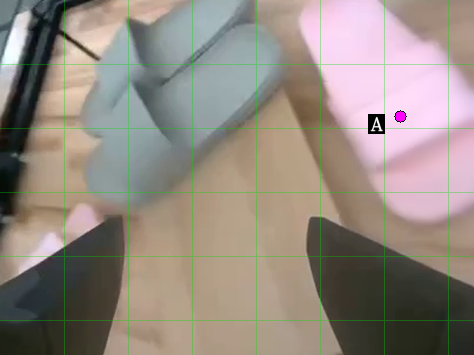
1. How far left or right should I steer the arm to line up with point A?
The horizontal offset in the image from the tool tip to point A is 16.0 centimetres right.
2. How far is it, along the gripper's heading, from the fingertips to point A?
The along-axis distance from the fingertips to point A works out to 20.0 centimetres.
